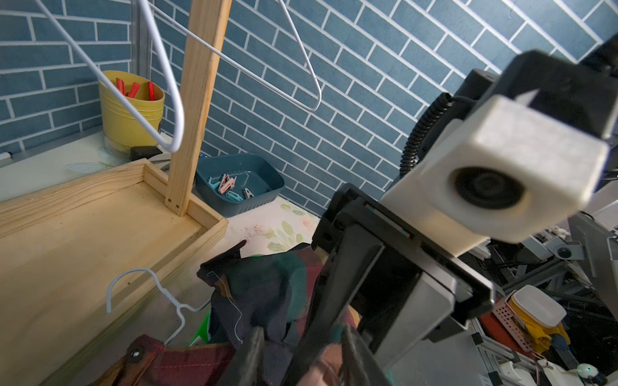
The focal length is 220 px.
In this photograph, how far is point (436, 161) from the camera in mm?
74

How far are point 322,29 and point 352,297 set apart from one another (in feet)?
1.965

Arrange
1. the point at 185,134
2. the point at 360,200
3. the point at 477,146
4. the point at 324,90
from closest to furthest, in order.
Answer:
the point at 477,146
the point at 360,200
the point at 185,134
the point at 324,90

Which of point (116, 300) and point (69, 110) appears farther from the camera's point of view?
point (69, 110)

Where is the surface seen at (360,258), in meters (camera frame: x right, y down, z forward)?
(0.032, 0.027, 0.119)

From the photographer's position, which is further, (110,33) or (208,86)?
(110,33)

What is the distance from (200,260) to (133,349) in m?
0.266

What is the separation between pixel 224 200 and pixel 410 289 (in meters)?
0.455

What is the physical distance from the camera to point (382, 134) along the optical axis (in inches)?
24.59

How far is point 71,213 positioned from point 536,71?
0.575m

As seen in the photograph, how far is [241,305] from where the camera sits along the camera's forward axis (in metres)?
0.245

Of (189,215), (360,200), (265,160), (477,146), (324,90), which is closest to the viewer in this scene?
(477,146)

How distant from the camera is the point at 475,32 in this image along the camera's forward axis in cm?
47.9

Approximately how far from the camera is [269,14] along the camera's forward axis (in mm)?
517

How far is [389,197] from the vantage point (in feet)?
0.450

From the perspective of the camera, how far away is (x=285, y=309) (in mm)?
255

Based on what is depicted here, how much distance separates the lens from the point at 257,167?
2.348 ft

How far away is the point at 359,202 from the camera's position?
13.9 centimetres

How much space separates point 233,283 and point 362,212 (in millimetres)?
199

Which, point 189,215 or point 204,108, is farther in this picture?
point 189,215

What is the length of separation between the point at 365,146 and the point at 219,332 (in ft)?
1.917

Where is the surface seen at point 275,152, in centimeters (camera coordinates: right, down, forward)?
(-8.8, -16.3, 70.4)

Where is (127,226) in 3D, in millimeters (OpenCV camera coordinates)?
(-331, 35, 411)
